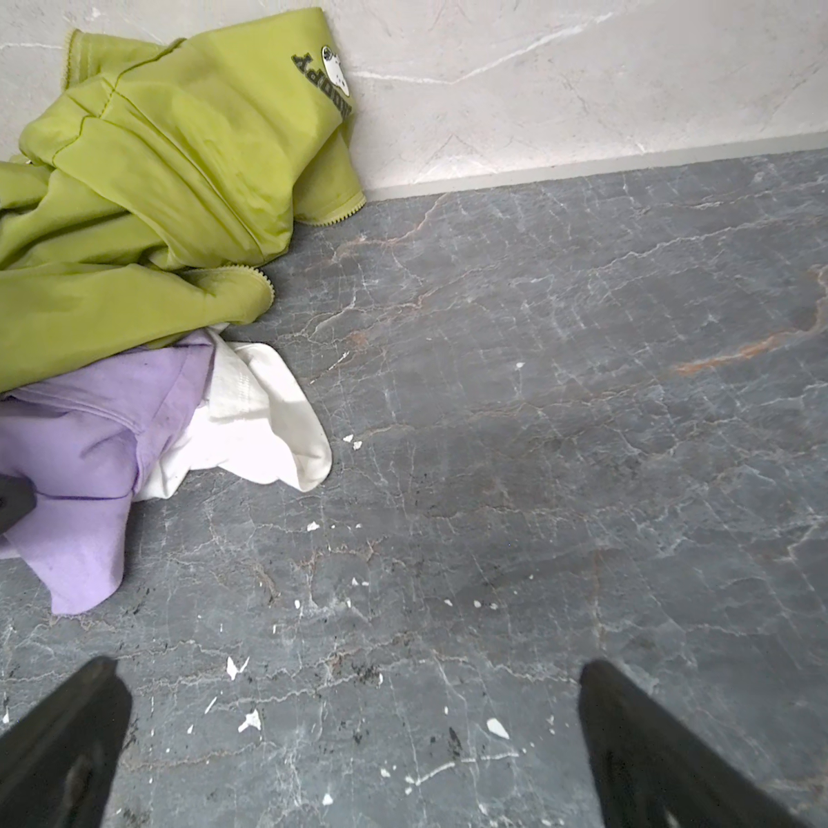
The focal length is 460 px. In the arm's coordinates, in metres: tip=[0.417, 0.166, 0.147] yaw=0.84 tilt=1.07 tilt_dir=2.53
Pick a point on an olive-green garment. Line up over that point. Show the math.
Olive-green garment: at (118, 214)
Going straight down, the gripper lands at: (415, 713)
Gap right in the picture ~ -0.143 m
Gap up in the picture ~ 0.233 m
Picture right, in the arm's axes = (cos(yaw), sin(yaw)) = (cos(0.84), sin(0.84)) = (0.667, 0.745)
Picture up, in the arm's axes = (-sin(yaw), cos(yaw)) = (-0.745, 0.667)
Move = gap right * picture right + gap up * picture up = -0.143 * (0.667, 0.745) + 0.233 * (-0.745, 0.667) = (-0.269, 0.049) m
Goal = tip + move = (0.417, 0.166) + (-0.269, 0.049) = (0.148, 0.215) m
Distance to move = sqrt((-0.269)**2 + 0.049**2) = 0.273 m
Lined up before the move (within 0.02 m)? 0.273 >= 0.02, so no
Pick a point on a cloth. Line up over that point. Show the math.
Cloth: at (90, 444)
Going straight down, the gripper lands at: (415, 713)
Gap right in the picture ~ -0.158 m
Gap up in the picture ~ 0.118 m
Picture right, in the arm's axes = (cos(yaw), sin(yaw)) = (cos(0.84), sin(0.84)) = (0.667, 0.745)
Picture up, in the arm's axes = (-sin(yaw), cos(yaw)) = (-0.745, 0.667)
Move = gap right * picture right + gap up * picture up = -0.158 * (0.667, 0.745) + 0.118 * (-0.745, 0.667) = (-0.193, -0.039) m
Goal = tip + move = (0.417, 0.166) + (-0.193, -0.039) = (0.224, 0.127) m
Distance to move = sqrt((-0.193)**2 + (-0.039)**2) = 0.197 m
Lined up before the move (within 0.02 m)? 0.197 >= 0.02, so no
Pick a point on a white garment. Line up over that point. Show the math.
White garment: at (270, 430)
Going straight down, the gripper lands at: (415, 713)
Gap right in the picture ~ -0.063 m
Gap up in the picture ~ 0.121 m
Picture right, in the arm's axes = (cos(yaw), sin(yaw)) = (cos(0.84), sin(0.84)) = (0.667, 0.745)
Picture up, in the arm's axes = (-sin(yaw), cos(yaw)) = (-0.745, 0.667)
Move = gap right * picture right + gap up * picture up = -0.063 * (0.667, 0.745) + 0.121 * (-0.745, 0.667) = (-0.132, 0.034) m
Goal = tip + move = (0.417, 0.166) + (-0.132, 0.034) = (0.285, 0.200) m
Distance to move = sqrt((-0.132)**2 + 0.034**2) = 0.136 m
Lined up before the move (within 0.02 m)? 0.136 >= 0.02, so no
